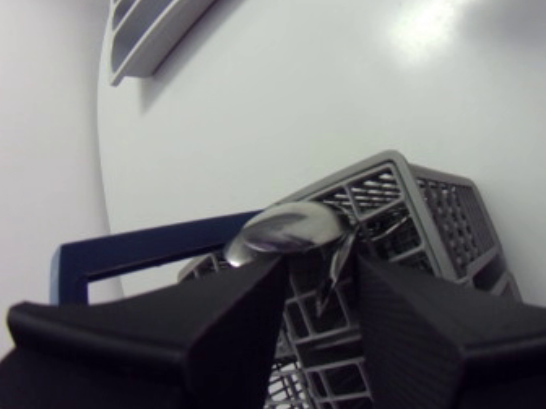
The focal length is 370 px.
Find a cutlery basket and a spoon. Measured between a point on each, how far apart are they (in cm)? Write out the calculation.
Cutlery basket: at (421, 211), depth ≈ 11.4 cm
Spoon: at (288, 236), depth ≈ 10.9 cm
Gap in the image plane ≈ 4.2 cm
Depth gap = 11.4 - 10.9 = 0.5 cm
Distance = √(gap in the image plane² + depth gap²) = √(4.2² + 0.5²) = 4.2 cm
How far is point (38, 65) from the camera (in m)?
0.552
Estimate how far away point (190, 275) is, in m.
0.180
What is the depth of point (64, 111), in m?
0.571
